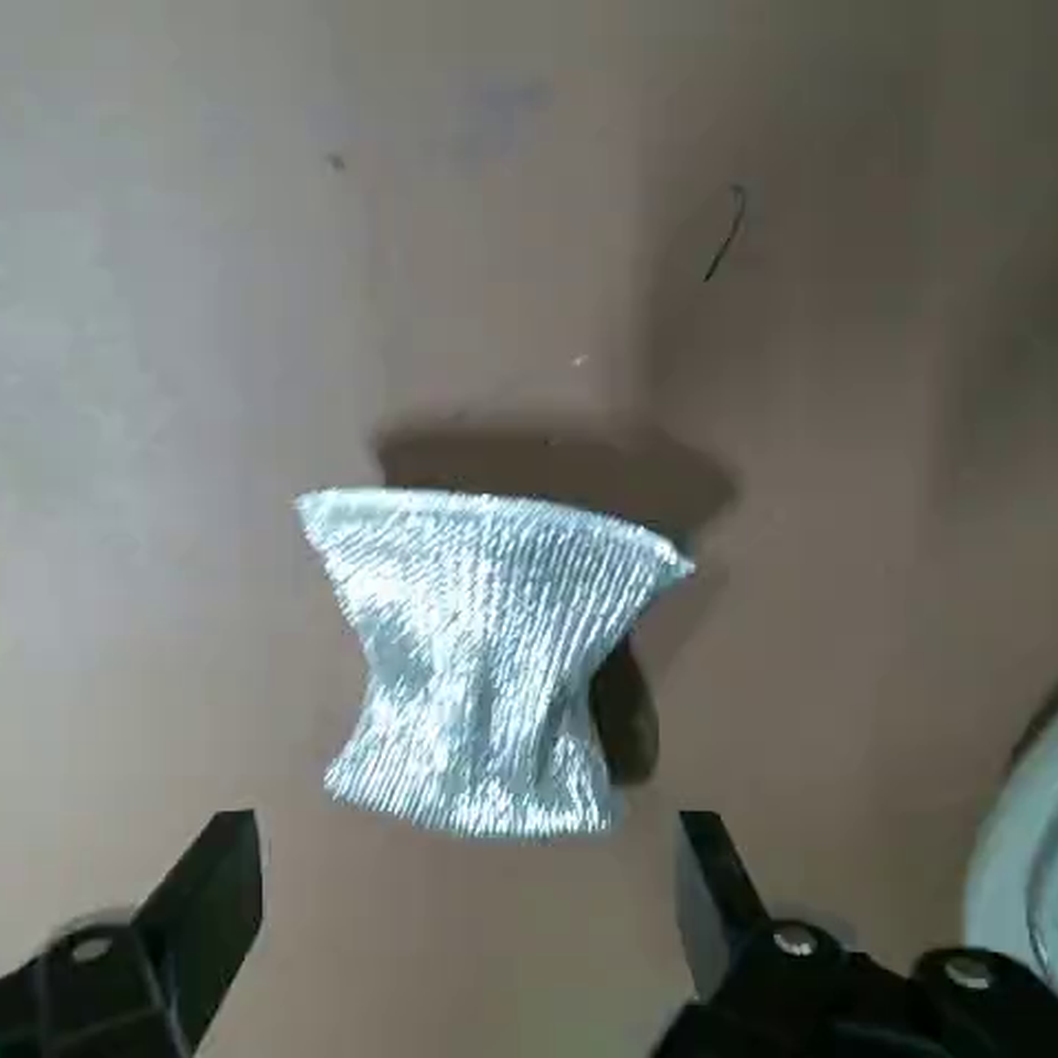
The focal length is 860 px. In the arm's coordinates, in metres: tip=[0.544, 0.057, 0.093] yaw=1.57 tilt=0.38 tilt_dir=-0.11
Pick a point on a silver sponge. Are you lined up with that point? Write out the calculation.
Silver sponge: pixel (486, 605)
Spot straight below the gripper: (499, 627)
Error right in the picture ≈ -0.003 m
Error up in the picture ≈ 0.007 m
Picture right, in the arm's axes = (cos(yaw), sin(yaw)) = (cos(1.57), sin(1.57)) = (0.001, 1.000)
Picture up, in the arm's axes = (-sin(yaw), cos(yaw)) = (-1.000, 0.001)
Move = error right * picture right + error up * picture up = -0.003 * (0.001, 1.000) + 0.007 * (-1.000, 0.001) = (-0.007, -0.003) m
Target = tip + move = (0.544, 0.057) + (-0.007, -0.003) = (0.537, 0.054) m
Length of the move = sqrt((-0.007)^2 + (-0.003)^2) = 0.008 m
Lined up (within 0.02 m)? 0.008 < 0.02, so yes
